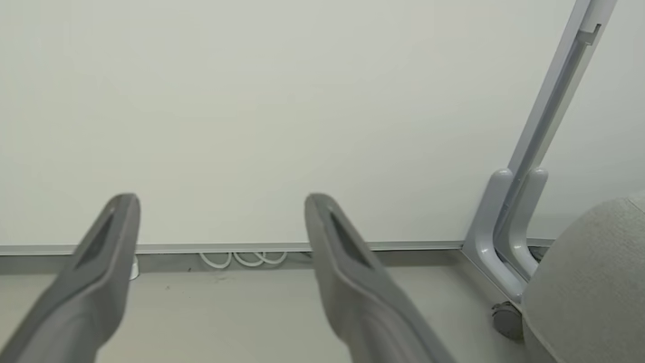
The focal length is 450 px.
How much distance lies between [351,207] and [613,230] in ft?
1.207

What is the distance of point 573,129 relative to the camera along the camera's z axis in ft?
2.900

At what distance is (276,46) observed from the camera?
24.77 inches

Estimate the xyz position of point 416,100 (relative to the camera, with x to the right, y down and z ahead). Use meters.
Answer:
(0.145, -0.129, 0.746)

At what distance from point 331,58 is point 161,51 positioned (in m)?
0.246

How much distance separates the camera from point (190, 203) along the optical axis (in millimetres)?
717

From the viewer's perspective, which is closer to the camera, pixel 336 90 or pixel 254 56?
pixel 254 56

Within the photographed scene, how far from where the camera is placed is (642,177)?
3.281ft

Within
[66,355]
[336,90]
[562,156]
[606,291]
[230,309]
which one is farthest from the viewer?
[562,156]

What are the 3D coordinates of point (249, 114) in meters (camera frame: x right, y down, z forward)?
(-0.112, -0.103, 0.668)

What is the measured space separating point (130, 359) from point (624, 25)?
3.085ft

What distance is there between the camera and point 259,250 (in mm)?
811

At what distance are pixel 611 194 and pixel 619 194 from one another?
2.1cm

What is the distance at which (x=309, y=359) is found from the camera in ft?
2.307

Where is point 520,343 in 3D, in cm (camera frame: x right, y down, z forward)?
(33.6, 28.1, 84.0)

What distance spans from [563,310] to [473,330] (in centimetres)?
22.3

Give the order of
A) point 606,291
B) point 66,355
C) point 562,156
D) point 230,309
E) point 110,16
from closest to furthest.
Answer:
point 66,355, point 110,16, point 606,291, point 230,309, point 562,156

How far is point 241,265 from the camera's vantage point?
0.861 meters

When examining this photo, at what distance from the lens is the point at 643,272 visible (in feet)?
1.835

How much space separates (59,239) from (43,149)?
0.169 metres

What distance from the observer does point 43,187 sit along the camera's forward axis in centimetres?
62.2

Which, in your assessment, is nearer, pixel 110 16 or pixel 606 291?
pixel 110 16

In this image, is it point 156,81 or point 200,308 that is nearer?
point 156,81
